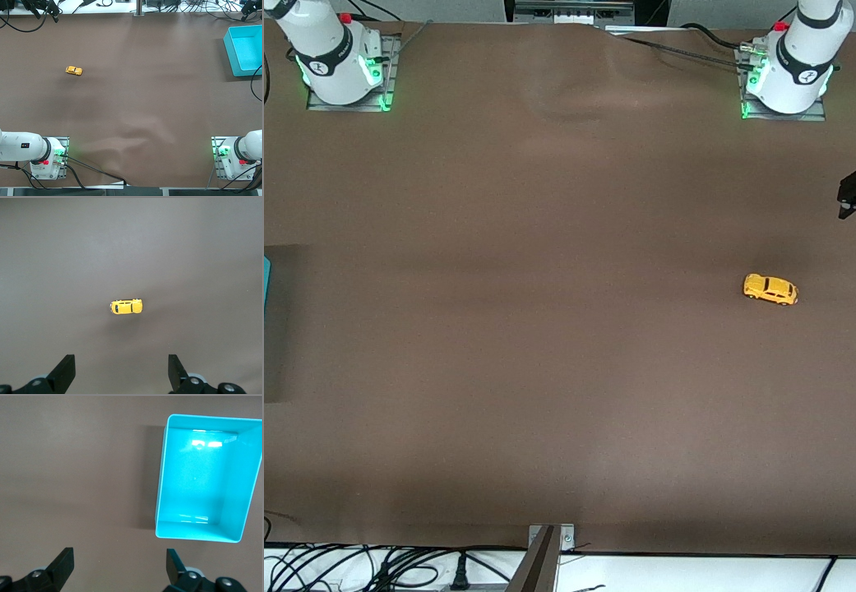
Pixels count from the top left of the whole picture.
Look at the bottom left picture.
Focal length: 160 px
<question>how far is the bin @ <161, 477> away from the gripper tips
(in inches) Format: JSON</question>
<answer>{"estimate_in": 11.1}</answer>
